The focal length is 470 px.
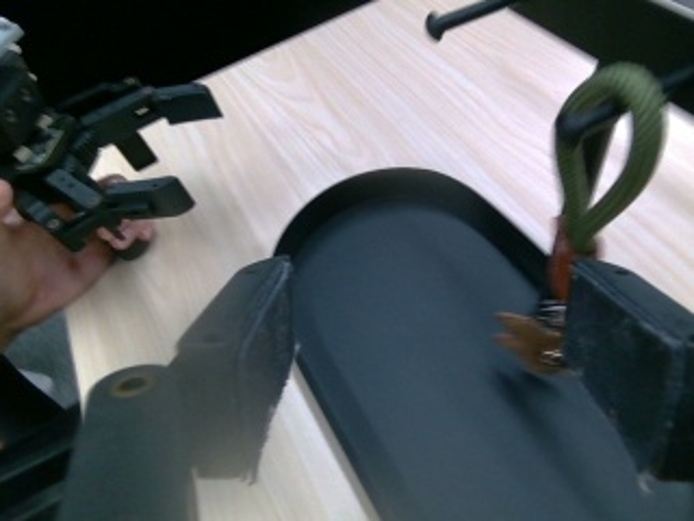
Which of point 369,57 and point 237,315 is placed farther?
point 369,57

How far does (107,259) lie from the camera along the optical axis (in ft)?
1.207

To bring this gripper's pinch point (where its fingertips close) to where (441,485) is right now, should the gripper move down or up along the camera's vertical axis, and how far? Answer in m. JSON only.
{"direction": "down", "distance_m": 0.107}

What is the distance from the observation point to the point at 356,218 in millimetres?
347

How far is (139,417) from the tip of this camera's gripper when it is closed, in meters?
0.067

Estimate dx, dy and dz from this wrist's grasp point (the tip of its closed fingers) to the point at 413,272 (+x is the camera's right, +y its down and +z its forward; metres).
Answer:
(0.026, -0.001, 0.201)

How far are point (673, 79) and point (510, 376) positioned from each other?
18.7 cm

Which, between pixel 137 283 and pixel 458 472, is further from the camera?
pixel 137 283

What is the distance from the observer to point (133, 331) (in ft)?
1.089

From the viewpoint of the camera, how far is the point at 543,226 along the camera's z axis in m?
0.312

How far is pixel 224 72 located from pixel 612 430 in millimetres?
460

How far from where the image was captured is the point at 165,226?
15.04 inches

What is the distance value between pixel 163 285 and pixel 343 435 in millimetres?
175

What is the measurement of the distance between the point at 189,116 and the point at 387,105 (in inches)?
6.74

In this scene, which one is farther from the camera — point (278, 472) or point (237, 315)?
point (278, 472)

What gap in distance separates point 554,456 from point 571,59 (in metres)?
0.339

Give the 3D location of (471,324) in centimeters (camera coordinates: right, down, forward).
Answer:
(7.7, 3.9, 28.3)

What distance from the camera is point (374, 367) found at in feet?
0.920

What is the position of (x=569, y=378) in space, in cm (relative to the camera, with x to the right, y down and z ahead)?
(12.4, 6.6, 25.2)

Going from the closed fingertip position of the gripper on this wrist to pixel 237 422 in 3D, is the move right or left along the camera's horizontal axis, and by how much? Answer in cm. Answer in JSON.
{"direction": "left", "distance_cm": 3.4}

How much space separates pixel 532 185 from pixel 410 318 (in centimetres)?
13.7

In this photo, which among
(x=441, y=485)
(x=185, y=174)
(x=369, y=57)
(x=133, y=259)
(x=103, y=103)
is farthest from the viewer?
(x=369, y=57)

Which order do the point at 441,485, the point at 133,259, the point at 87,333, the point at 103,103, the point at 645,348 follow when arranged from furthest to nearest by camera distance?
the point at 133,259 → the point at 87,333 → the point at 103,103 → the point at 441,485 → the point at 645,348

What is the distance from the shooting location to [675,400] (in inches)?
2.51

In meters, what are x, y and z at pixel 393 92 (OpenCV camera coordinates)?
(0.043, -0.151, 0.421)

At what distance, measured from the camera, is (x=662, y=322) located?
0.069 metres

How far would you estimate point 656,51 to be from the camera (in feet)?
0.394
